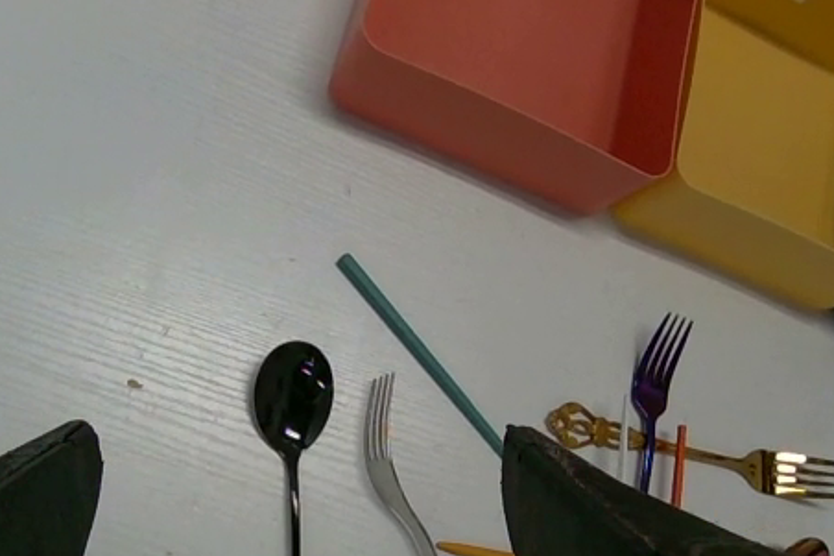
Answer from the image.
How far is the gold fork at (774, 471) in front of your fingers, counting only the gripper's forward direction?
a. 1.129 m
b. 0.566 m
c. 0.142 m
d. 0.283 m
c.
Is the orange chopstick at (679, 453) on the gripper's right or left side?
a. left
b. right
b.
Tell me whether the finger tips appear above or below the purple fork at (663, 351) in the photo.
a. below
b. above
a.
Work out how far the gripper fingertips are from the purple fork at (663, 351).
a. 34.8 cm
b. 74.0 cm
a.
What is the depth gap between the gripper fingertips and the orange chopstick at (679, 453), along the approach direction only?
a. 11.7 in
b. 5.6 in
b.
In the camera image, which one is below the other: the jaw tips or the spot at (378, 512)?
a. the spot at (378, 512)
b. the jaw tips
a.
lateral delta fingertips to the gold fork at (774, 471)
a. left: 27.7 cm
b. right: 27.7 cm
b.
